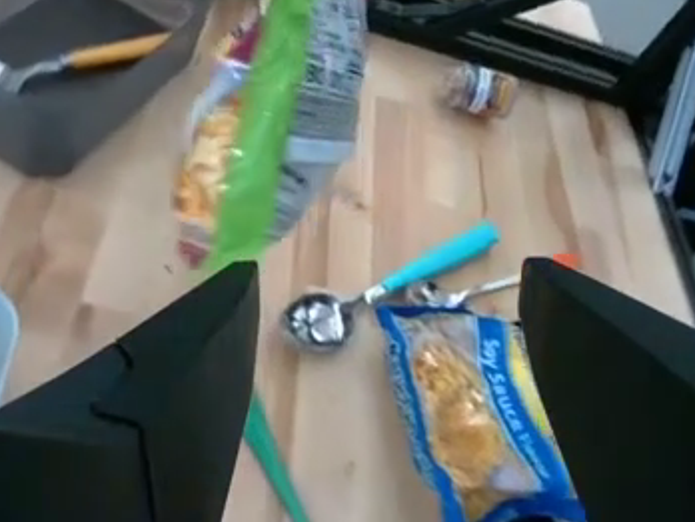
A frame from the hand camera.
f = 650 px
The forward offset of the bag at <270, 107> from the gripper's fingertips along the approach axis is 0.10 metres.
For the fingers to line up with the bag at <270, 107>, the hand should shift 0.03 metres left.
